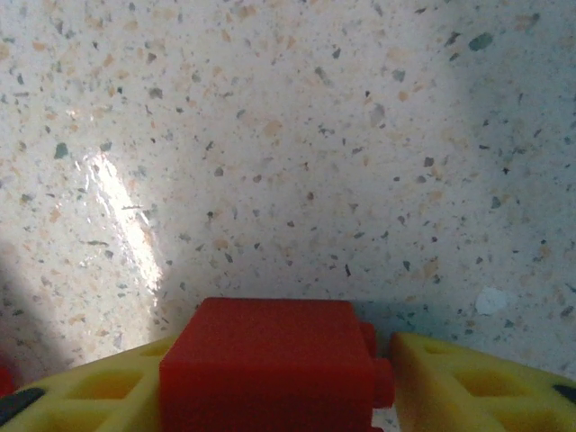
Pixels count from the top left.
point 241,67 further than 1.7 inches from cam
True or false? true
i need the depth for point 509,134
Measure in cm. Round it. 8 centimeters
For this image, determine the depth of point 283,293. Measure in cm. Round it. 9 centimeters
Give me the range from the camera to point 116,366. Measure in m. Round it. 0.07 meters
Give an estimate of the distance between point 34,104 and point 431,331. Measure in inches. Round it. 5 inches
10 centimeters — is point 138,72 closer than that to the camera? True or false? true
